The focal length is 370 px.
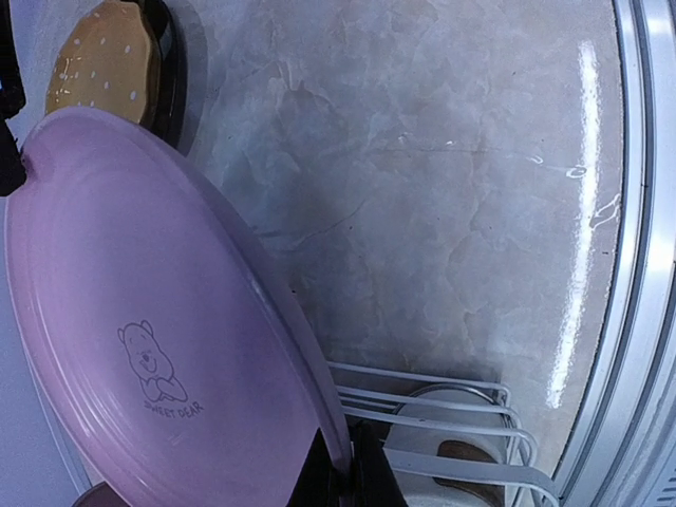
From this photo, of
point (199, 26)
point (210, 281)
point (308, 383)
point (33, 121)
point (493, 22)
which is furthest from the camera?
point (33, 121)

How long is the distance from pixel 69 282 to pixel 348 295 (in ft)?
0.543

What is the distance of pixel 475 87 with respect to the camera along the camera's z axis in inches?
7.44

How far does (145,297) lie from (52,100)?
0.348 m

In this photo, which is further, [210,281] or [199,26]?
[199,26]

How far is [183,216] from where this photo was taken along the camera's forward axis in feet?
0.318

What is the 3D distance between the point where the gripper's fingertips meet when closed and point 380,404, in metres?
0.154

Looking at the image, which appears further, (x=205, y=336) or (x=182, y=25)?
(x=182, y=25)

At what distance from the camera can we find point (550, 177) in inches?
7.17

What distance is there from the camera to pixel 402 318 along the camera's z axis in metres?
0.230

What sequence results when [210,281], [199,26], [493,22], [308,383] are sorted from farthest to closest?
1. [199,26]
2. [493,22]
3. [210,281]
4. [308,383]

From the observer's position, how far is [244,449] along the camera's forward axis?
0.123m

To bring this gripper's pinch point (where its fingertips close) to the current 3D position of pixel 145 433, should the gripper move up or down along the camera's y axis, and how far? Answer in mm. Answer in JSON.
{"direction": "down", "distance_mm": 35}

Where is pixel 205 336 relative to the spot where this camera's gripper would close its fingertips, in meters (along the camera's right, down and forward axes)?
(-0.045, -0.024, 0.021)

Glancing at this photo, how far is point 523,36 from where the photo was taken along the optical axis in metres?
0.171

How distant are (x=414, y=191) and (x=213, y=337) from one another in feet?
0.479

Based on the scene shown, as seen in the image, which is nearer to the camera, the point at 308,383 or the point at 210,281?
the point at 308,383

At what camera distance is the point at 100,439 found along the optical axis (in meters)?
0.150

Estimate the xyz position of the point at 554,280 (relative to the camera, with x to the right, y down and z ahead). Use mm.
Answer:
(123, 15, 190)

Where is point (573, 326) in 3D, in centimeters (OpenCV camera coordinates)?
(13.8, 4.3, 18.9)

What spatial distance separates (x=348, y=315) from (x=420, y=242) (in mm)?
69

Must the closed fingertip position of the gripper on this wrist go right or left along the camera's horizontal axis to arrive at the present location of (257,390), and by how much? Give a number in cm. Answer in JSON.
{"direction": "left", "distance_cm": 2.7}

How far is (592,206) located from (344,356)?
18.5 centimetres

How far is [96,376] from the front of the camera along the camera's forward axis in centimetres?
14.9

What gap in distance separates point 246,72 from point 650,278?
29.8 cm

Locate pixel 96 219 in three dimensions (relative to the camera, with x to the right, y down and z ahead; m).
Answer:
(-0.090, -0.013, 0.118)

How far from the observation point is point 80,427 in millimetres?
150
